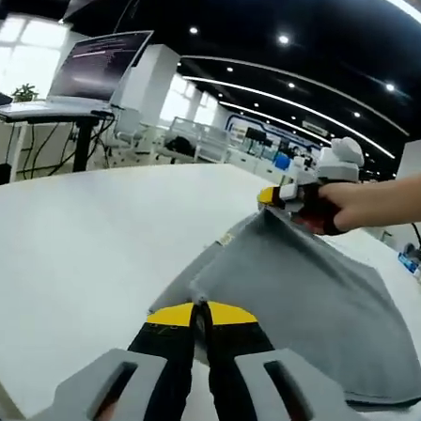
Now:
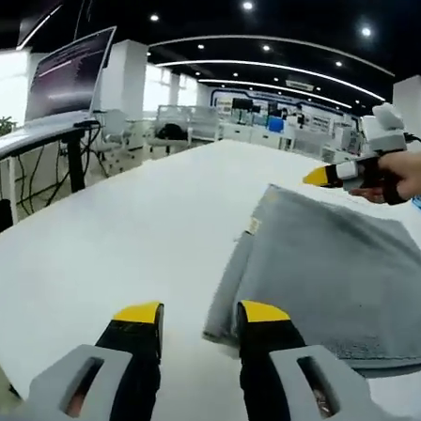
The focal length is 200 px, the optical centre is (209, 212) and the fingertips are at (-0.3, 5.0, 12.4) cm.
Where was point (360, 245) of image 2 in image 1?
[324, 278]
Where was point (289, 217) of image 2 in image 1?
[261, 238]
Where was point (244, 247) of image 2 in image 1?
[208, 255]
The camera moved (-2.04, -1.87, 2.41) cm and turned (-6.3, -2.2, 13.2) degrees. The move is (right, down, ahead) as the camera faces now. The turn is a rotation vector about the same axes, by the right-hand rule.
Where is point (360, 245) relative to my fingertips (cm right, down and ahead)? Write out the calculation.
Same point in image 1: (324, 278)
Lens distortion: too large to triangulate
Depth: about 23.8 cm
Right of the camera: about 23.2 cm
Down from the camera: about 5.0 cm
From the fingertips = (right, down, depth) - fingertips = (23.2, 5.0, 23.8) - (-0.3, 5.0, 12.4) = (23.5, 0.0, 11.4) cm
If I closed now, would that point be between the fingertips? no
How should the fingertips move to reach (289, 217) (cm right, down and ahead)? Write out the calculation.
Same point in image 1: (261, 238)
Lens distortion: too large to triangulate
Depth: about 29.8 cm
Right of the camera: about 12.8 cm
Down from the camera: about 0.7 cm
From the fingertips = (right, down, depth) - fingertips = (12.8, 0.7, 29.8) - (-0.3, 5.0, 12.4) = (13.1, -4.3, 17.4) cm
If I closed now, would that point be between the fingertips? no
